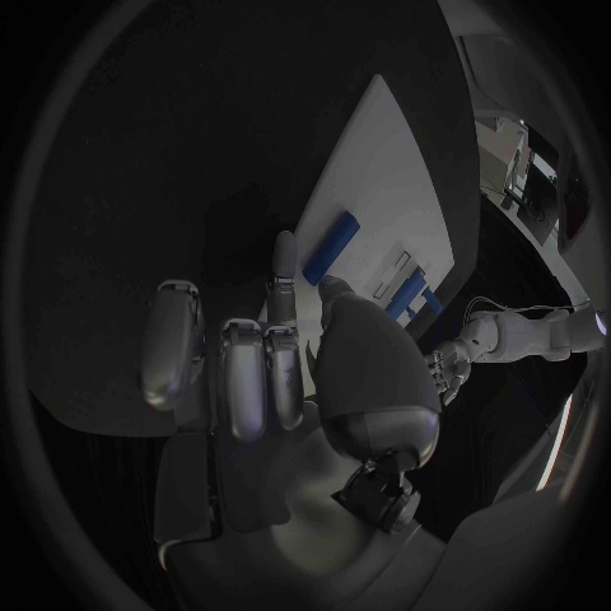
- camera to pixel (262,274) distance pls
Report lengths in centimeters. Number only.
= 12.5
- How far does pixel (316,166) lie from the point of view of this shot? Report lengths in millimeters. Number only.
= 91
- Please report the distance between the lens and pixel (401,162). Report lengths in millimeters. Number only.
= 107
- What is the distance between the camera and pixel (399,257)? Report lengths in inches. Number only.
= 6.6
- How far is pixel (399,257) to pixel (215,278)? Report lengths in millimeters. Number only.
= 178
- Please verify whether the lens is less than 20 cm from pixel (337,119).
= Yes.
